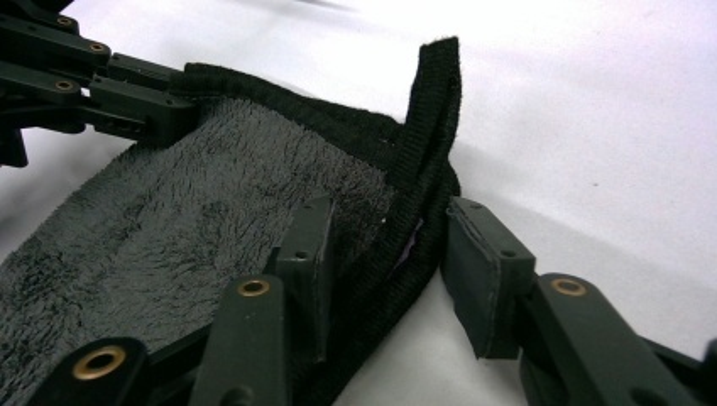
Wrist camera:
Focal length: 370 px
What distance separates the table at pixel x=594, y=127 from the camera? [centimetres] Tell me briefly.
11.7 cm from the camera.
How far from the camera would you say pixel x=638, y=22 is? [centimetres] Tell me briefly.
Approximately 12.9 cm.
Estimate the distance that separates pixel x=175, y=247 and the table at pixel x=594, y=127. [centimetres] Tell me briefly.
Straight line: 13.9 cm.
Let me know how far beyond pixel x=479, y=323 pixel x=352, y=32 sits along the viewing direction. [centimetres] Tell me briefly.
11.0 cm farther.
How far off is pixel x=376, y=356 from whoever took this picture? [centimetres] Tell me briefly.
10.1 cm.
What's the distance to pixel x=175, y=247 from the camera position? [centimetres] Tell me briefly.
Looks like 11.7 cm.
